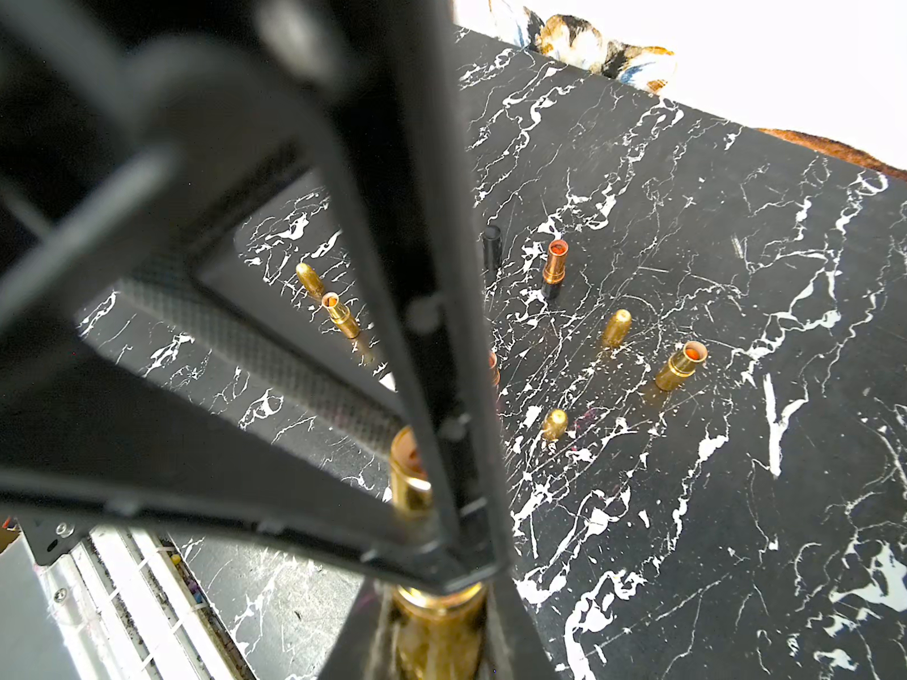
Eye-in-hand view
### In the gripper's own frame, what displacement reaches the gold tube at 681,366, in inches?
7.2 inches to the right; 2.4 inches down; 7.8 inches forward.

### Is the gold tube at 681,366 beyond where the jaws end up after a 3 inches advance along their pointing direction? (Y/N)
Y.

